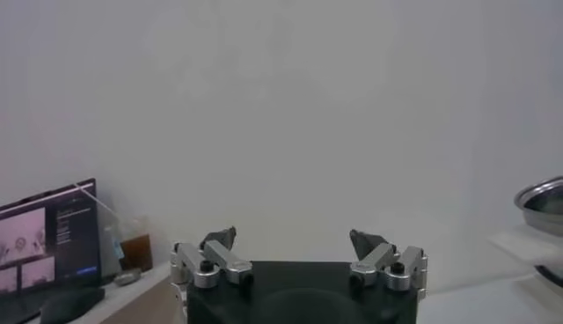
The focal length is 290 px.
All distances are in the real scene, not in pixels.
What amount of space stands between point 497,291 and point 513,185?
21.2 cm

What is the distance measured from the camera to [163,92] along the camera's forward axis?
2.320 feet

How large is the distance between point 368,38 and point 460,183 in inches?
14.39

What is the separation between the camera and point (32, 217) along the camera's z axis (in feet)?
2.438

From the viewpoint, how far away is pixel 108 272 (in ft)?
2.293

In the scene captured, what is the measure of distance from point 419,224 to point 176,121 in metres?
0.605

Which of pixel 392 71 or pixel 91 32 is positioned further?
pixel 91 32

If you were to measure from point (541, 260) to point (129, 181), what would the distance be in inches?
30.73

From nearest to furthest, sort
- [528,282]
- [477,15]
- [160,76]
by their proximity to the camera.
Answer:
1. [528,282]
2. [477,15]
3. [160,76]

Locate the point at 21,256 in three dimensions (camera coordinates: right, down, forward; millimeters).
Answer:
(-665, 237, 729)

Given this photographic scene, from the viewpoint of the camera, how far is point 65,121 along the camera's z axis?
0.755 meters

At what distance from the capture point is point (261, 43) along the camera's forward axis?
663 millimetres

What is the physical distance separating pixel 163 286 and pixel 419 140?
0.702 metres

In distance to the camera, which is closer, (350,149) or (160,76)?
(350,149)

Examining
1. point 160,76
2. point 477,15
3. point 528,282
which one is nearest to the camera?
point 528,282

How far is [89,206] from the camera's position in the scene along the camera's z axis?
0.717 metres

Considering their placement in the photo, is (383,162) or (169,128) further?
(169,128)

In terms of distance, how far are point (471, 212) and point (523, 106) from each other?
0.237 meters

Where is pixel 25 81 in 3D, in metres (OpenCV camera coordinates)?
(-0.694, -0.221, 0.774)

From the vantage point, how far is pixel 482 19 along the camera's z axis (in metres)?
0.588

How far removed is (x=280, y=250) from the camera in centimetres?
67.3

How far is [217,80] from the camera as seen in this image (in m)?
0.683

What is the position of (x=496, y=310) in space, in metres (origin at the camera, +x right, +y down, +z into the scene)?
(0.372, 0.256, 0.499)
